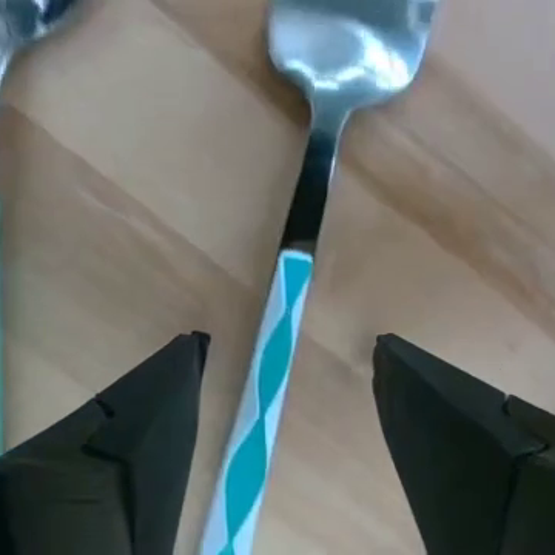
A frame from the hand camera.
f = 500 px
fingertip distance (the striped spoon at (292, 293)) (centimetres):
1.6
